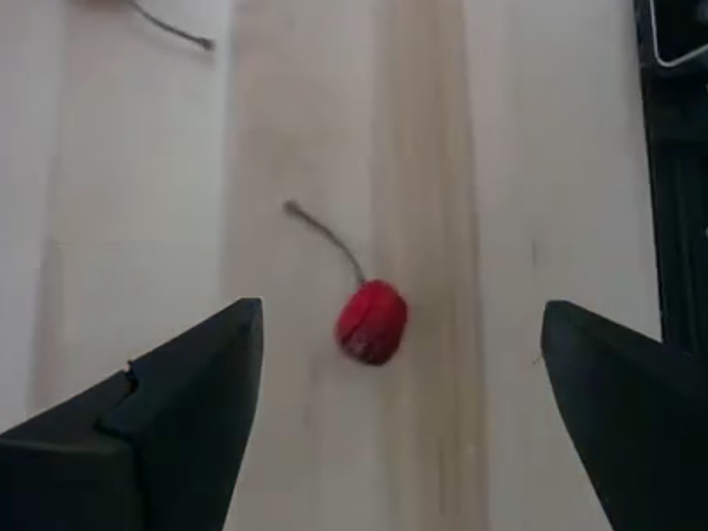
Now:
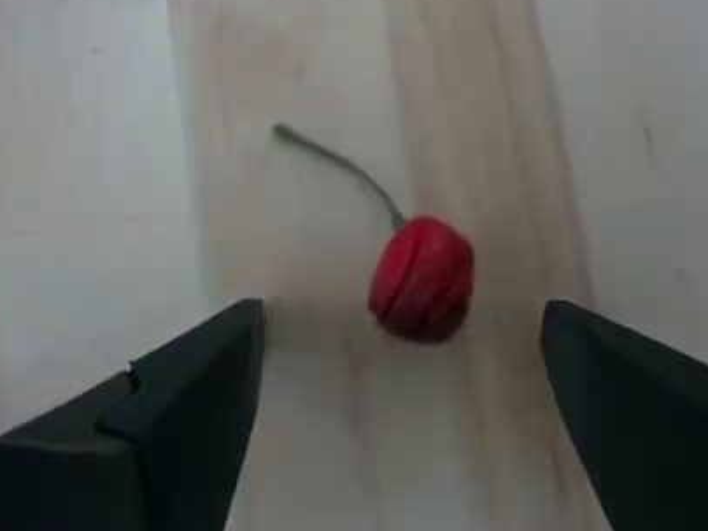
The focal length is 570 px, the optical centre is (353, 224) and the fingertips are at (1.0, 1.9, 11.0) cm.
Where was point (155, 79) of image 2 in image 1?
[208, 155]
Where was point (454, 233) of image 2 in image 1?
[397, 295]
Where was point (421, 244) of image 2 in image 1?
[375, 299]
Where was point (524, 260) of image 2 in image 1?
[441, 319]
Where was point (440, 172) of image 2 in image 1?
[393, 252]
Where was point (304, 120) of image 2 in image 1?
[306, 199]
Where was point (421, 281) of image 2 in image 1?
[371, 324]
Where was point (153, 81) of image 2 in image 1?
[206, 156]
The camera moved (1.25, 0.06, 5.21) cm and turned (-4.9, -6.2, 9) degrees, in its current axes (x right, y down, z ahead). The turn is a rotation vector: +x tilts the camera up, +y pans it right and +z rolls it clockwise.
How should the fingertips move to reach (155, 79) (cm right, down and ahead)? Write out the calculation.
Same point in image 1: (208, 155)
Lens distortion: small
With the camera's turn undone = (208, 155) rotated by (4.9, 6.2, -9) degrees = (258, 126)
Shift in x = 258 - 155 = 103 px
Pixels from centre = 258 - 353 = -95 px
Depth = (focal length * move right - pixels from centre * move ahead) / shift = (570 * 1.25 - (-95) * 5.21) / 103 = (712.5 - (-494.95)) / 103 = 1207.45 / 103 = 11.7 cm
Right of the camera = (x - centre x) * depth / focal length = (155 - 353) * 11.7 / 570 = -4.1 cm
Down from the camera = (y - centre y) * depth / focal length = (79 - 224) * 11.7 / 570 = -3.0 cm
From the fingertips = (right, down, depth) - fingertips = (-4.1, -3.0, 11.7) - (1.0, 1.9, 11.0) = (-5.1, -4.9, 0.7) cm
If I closed now, would that point be between the fingertips? no
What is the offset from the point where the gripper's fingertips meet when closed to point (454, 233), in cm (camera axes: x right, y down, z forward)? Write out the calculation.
Same point in image 1: (397, 295)
Lens distortion: small
With the camera's turn undone = (397, 295) rotated by (4.9, 6.2, -9) degrees = (466, 234)
Shift in x = 466 - 454 = 12 px
Pixels from centre = 466 - 353 = 113 px
Depth = (focal length * move right - pixels from centre * move ahead) / shift = (570 * 1.25 - 113 * 5.21) / 12 = (712.5 - 588.73) / 12 = 123.77 / 12 = 10.3 cm
Right of the camera = (x - centre x) * depth / focal length = (454 - 353) * 10.3 / 570 = 1.8 cm
Down from the camera = (y - centre y) * depth / focal length = (233 - 224) * 10.3 / 570 = 0.2 cm
From the fingertips = (right, down, depth) - fingertips = (1.8, 0.2, 10.3) - (1.0, 1.9, 11.0) = (0.8, -1.7, -0.7) cm
If I closed now, would that point be between the fingertips? no
